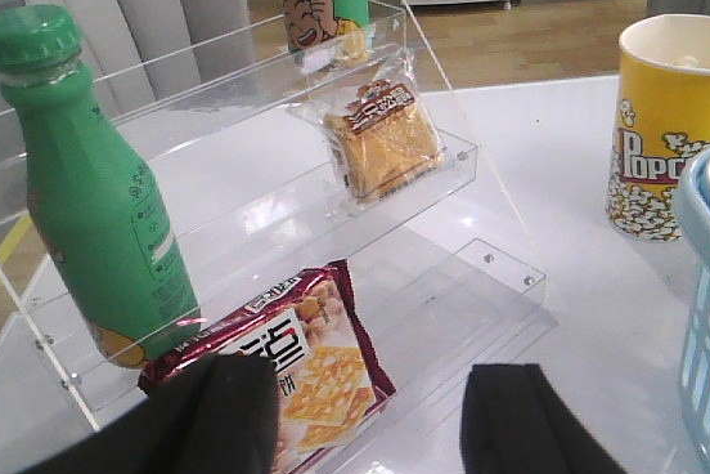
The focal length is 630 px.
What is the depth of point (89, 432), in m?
0.482
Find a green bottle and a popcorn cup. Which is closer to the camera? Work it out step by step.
Green bottle: pixel (97, 208), depth ~ 32.1 cm
Popcorn cup: pixel (672, 49), depth ~ 56.6 cm
Depths: 32.1 < 56.6
Answer: green bottle
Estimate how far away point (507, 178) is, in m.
0.707
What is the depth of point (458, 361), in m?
0.508
